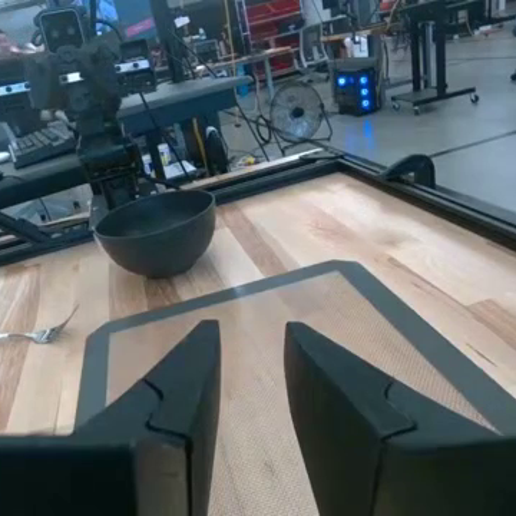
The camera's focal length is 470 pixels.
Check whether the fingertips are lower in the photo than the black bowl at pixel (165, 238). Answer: Yes.
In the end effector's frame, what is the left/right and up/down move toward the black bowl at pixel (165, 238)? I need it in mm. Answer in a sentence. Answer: To line the gripper up with the black bowl at pixel (165, 238) in its own frame, it should move 60 millimeters to the left and 102 millimeters down.
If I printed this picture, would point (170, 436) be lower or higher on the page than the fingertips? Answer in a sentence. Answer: In the picture, point (170, 436) appears lower than the fingertips.
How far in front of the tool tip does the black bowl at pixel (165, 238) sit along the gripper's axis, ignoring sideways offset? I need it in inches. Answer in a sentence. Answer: In the gripper's forward direction, the gap from the tips to the black bowl at pixel (165, 238) measures 15.6 inches.
